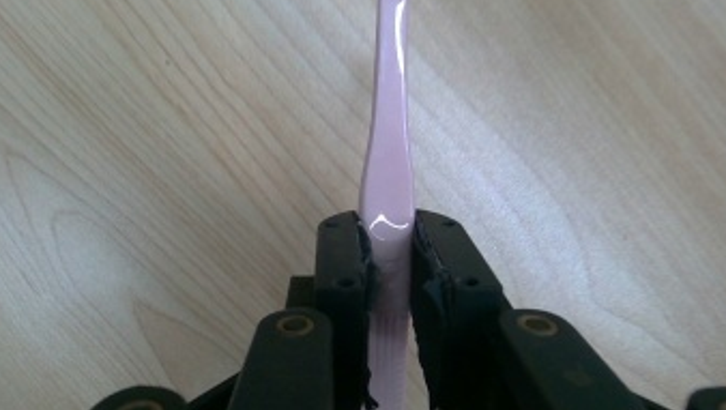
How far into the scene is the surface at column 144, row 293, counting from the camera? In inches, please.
It's about 6.3 in away.
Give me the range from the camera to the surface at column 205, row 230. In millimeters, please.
161 mm from the camera.
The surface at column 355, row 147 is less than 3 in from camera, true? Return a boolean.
false
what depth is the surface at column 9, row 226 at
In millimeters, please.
That's 160 mm.
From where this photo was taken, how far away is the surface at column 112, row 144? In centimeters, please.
Approximately 16.1 cm.
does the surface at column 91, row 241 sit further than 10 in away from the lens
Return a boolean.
false
